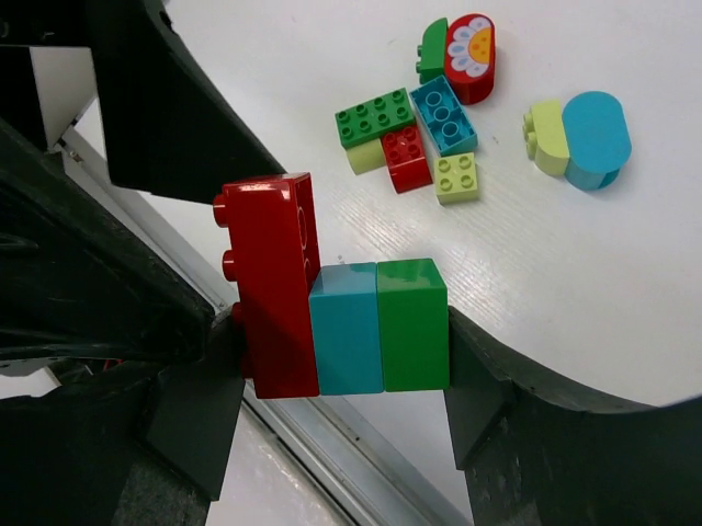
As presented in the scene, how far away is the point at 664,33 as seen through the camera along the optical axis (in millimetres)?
325

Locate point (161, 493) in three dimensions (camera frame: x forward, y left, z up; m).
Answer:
(0.082, 0.038, -0.045)

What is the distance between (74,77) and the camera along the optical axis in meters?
0.531

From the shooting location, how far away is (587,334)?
11.66 inches

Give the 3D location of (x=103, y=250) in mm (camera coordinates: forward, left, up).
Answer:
(77, 46, 2)

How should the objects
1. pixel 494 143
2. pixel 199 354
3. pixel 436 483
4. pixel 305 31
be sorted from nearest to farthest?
1. pixel 199 354
2. pixel 436 483
3. pixel 494 143
4. pixel 305 31

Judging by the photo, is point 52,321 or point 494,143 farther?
point 494,143

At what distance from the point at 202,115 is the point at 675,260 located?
1.008 feet

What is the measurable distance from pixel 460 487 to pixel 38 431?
1.005 ft

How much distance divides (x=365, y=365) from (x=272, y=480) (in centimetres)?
26.9

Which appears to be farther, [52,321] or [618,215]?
[618,215]

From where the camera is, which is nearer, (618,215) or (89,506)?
(89,506)

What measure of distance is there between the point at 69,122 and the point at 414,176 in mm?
477

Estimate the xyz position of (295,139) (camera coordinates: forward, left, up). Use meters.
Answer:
(0.409, 0.062, 0.115)

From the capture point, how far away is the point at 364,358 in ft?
0.398

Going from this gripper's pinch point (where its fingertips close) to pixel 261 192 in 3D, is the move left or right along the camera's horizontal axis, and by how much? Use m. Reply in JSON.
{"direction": "left", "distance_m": 0.020}

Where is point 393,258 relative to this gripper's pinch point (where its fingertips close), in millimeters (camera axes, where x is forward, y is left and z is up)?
(204, -32, 21)

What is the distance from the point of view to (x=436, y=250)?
343mm

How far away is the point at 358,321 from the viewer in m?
0.118

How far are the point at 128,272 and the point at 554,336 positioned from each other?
29.1 centimetres

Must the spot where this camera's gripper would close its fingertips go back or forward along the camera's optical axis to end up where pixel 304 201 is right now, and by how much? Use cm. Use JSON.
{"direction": "back", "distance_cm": 2.8}

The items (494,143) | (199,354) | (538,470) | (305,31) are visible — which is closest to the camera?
(538,470)

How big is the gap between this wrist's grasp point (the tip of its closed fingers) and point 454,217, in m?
0.217

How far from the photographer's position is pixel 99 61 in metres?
0.150

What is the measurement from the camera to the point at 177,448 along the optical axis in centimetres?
8.8

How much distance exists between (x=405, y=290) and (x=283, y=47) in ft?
1.333

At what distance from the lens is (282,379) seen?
0.406ft
